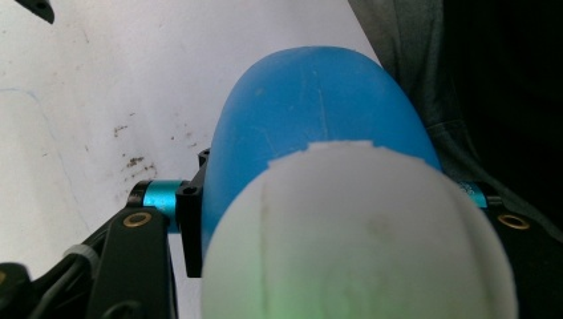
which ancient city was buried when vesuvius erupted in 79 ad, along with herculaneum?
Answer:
pompeii
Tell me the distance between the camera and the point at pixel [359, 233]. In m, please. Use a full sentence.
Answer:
The camera is separated from the point at pixel [359, 233] by 0.062 meters.
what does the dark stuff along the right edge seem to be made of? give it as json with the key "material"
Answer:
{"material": "fabric"}
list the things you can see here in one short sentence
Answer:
there's a rounded blue piece, a rounded whitish piece, black mechanical parts with teal bits, a pale surface and dark cloth.
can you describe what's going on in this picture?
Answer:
it's a close-up from a gripper camera, with a rounded pale piece in front of a smooth rounded blue one. black mechanical parts sit on either side, over a pale surface with some dark specks. there's dark fabric on the right.
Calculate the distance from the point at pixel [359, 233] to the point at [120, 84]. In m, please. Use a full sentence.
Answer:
The point at [120, 84] lies at a distance from the point at pixel [359, 233] of about 0.281 meters.
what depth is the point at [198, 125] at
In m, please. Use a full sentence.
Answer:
The distance from the camera to the point at [198, 125] comes out to 0.264 meters.
